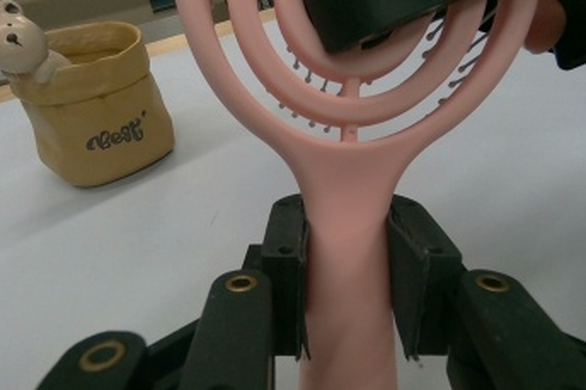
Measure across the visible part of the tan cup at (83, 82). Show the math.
True size ≈ 9.9 cm
Edge pixels: (65, 30), (117, 178)
Size in pixels = √((117 − 65)² + (178 − 30)²) = 157 px
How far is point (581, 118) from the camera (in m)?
0.278
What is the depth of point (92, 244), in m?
0.208
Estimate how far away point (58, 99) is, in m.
0.198
